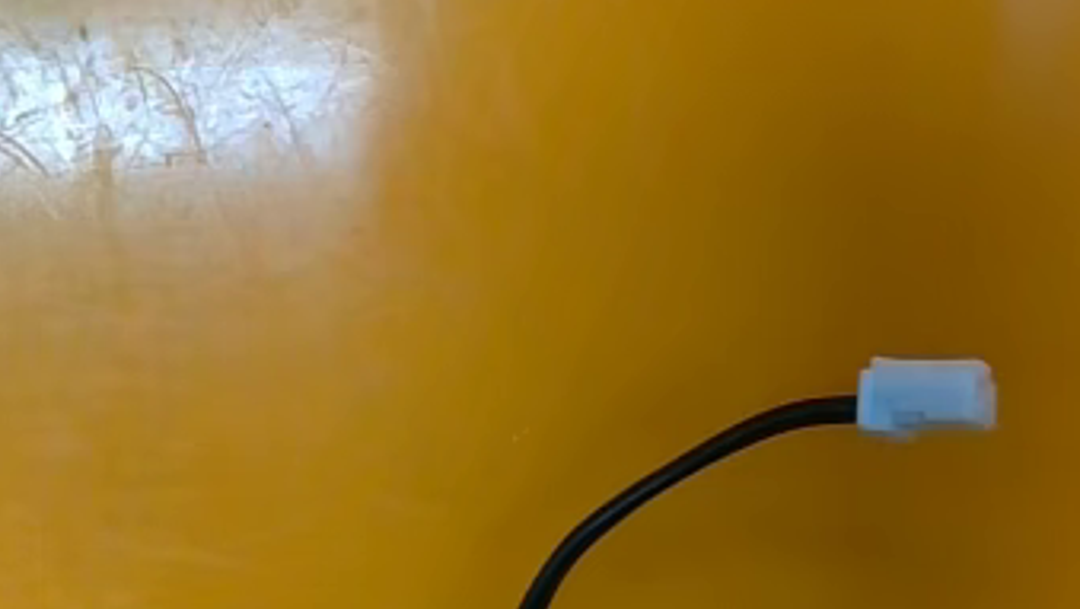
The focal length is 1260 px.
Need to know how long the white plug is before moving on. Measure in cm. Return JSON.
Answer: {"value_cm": 1.2}
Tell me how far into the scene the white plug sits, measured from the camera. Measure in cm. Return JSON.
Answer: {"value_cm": 11.0}
